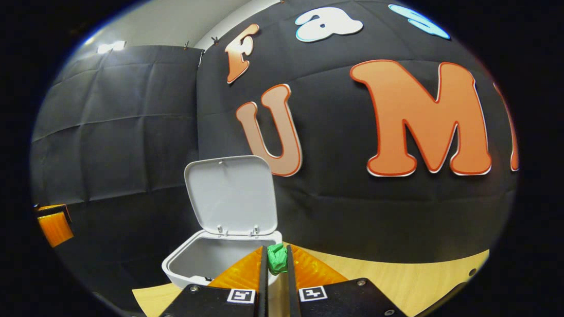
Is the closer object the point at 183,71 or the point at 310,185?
the point at 310,185

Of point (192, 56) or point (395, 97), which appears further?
point (192, 56)

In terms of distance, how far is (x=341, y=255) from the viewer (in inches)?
18.31

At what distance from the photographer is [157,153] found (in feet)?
1.952

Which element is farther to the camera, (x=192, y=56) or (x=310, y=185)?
(x=192, y=56)

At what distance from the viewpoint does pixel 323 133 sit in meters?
0.426

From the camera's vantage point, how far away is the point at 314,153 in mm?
456

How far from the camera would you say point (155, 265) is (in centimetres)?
53.8

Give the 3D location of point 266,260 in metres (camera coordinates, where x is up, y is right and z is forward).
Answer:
(-0.088, -0.011, 0.103)

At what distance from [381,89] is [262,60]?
0.417 m

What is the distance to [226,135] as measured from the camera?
69.0 centimetres

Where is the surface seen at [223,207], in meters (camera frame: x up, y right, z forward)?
(-0.117, -0.125, 0.320)

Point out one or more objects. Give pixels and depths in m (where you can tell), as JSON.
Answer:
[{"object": "wooden table", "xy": [403, 282]}, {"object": "green crumpled paper", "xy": [277, 258], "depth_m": 0.110}, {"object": "lid", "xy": [230, 194], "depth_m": 0.315}]

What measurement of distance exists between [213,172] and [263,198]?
0.117 metres

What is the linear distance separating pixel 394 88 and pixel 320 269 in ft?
1.347

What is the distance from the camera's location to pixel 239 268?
0.086m

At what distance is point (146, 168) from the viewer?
60.9cm

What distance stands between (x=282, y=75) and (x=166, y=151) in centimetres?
63.1
